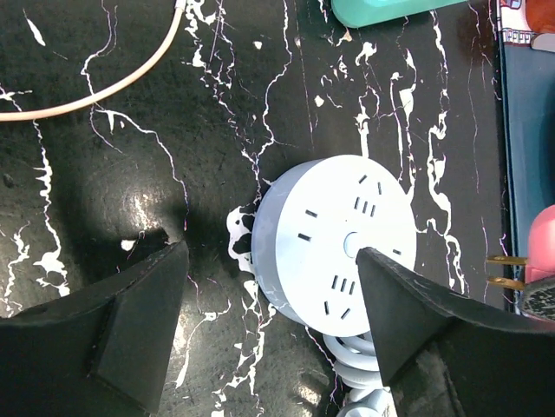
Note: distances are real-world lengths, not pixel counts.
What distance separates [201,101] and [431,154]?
183 millimetres

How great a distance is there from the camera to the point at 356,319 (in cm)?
18.7

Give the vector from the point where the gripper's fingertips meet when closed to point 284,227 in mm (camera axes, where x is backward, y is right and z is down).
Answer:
(-17, 5, -12)

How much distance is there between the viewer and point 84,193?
0.15m

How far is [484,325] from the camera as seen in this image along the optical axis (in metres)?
0.07

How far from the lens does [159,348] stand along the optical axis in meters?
0.12

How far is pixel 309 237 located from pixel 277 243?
18 mm

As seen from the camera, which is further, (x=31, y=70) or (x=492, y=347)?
(x=31, y=70)

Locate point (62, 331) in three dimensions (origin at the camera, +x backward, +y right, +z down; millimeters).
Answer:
(-62, -40, 22)

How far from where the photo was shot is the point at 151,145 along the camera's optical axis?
6.36 inches

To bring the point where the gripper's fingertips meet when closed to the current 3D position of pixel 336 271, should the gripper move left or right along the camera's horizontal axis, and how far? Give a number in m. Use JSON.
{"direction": "right", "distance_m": 0.033}

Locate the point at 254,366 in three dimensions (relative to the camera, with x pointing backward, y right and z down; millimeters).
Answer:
(-196, -14, 90)

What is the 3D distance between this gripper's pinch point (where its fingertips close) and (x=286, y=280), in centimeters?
2.3

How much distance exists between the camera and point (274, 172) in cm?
19.5

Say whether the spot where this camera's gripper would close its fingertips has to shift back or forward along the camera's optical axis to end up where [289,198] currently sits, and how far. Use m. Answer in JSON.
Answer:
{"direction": "forward", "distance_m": 0.019}

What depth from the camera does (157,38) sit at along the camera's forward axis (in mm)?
160

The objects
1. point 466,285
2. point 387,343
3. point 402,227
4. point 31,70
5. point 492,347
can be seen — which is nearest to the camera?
point 492,347

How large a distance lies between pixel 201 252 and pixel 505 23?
32.9cm

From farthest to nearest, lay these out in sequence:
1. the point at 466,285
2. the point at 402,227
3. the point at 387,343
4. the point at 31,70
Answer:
the point at 466,285 → the point at 402,227 → the point at 31,70 → the point at 387,343

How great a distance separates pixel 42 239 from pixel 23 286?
2.0 centimetres

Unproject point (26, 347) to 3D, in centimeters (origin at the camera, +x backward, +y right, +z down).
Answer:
(-5.3, -4.0, 2.2)

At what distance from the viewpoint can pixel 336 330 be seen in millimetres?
180

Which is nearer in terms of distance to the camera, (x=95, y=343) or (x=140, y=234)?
(x=95, y=343)

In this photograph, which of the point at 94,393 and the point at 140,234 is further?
the point at 140,234

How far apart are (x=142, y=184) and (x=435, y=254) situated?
22.8cm

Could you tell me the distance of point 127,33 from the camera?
0.15 meters

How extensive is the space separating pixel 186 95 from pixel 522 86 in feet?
1.05
